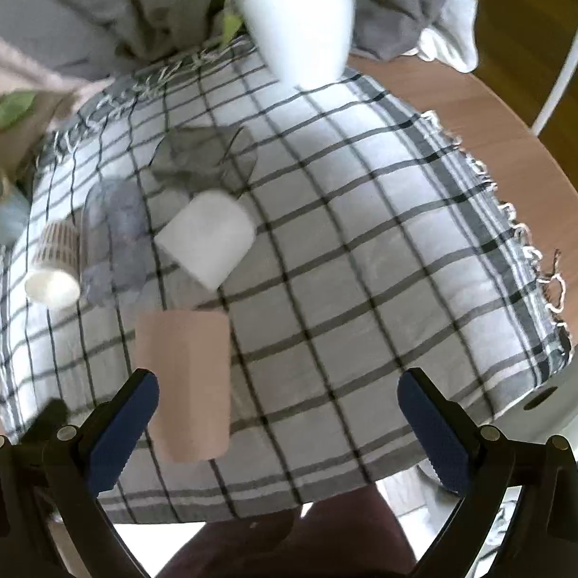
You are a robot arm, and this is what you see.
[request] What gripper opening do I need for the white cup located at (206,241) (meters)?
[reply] 0.064
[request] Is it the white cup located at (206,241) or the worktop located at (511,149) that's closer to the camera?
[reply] white cup
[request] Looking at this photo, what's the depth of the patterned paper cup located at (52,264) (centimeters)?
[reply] 23.8
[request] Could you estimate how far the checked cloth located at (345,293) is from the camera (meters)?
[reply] 0.236
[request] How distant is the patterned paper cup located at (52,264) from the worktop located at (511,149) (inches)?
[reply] 21.6
